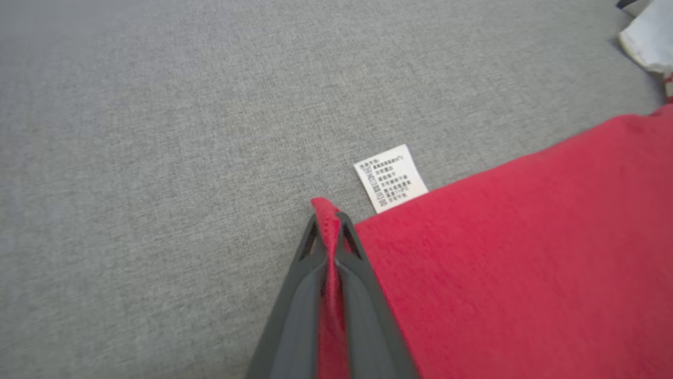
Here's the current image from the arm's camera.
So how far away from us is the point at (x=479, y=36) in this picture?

15.7 cm

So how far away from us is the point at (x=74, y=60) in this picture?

13.4 cm

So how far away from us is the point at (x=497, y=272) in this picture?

9.8 cm

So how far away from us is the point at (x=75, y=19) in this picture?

15.2 cm

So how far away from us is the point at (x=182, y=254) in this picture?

9.7 cm

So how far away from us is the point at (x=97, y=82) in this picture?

12.7 cm

